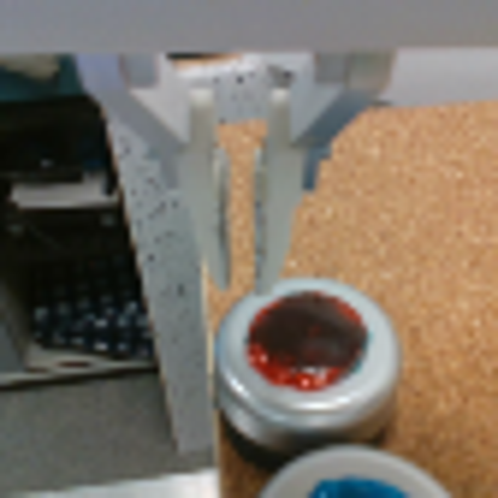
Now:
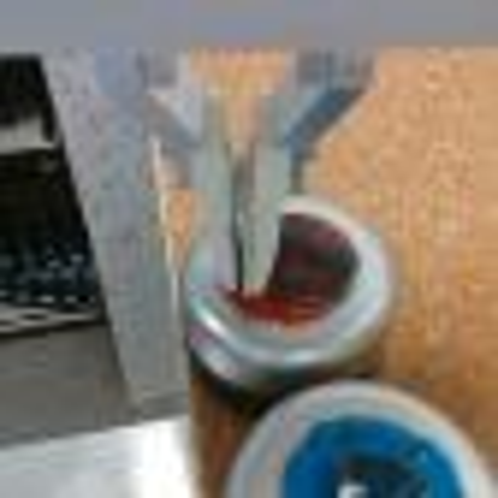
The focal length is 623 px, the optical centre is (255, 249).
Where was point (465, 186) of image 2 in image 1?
[480, 267]
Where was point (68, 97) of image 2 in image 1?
[128, 160]
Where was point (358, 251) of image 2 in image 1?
[369, 328]
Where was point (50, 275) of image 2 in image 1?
[105, 323]
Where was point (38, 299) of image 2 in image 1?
[93, 346]
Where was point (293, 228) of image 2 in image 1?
[311, 304]
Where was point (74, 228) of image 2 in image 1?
[129, 278]
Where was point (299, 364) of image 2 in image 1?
[311, 427]
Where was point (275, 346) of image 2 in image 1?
[291, 410]
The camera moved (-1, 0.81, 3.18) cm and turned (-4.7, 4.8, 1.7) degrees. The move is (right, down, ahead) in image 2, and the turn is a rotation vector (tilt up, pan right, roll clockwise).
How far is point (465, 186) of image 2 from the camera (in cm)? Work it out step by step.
Match in image 1: (480, 267)
Lens distortion: small
With the camera's turn undone = (480, 267) rotated by (4.7, -4.8, -1.7) degrees = (423, 210)
Parallax in x = 423 − 465 = -42 px
Pixels from centre = 423 − 255 = 168 px
Depth = (focal length × move right − pixels from centre × move ahead) ÷ parallax = (623 × (-1) − 168 × 3.18) ÷ (-42) = (-623 − 534.24) ÷ (-42) = -1157.24 ÷ (-42) = 27.6 cm
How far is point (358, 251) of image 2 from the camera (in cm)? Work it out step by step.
Match in image 1: (369, 328)
Lens distortion: small
With the camera's turn undone = (369, 328) rotated by (4.7, -4.8, -1.7) degrees = (317, 273)
Parallax in x = 317 − 358 = -41 px
Pixels from centre = 317 − 255 = 62 px
Depth = (focal length × move right − pixels from centre × move ahead) ÷ parallax = (623 × (-1) − 62 × 3.18) ÷ (-41) = (-623 − 197.16) ÷ (-41) = -820.16 ÷ (-41) = 20.0 cm
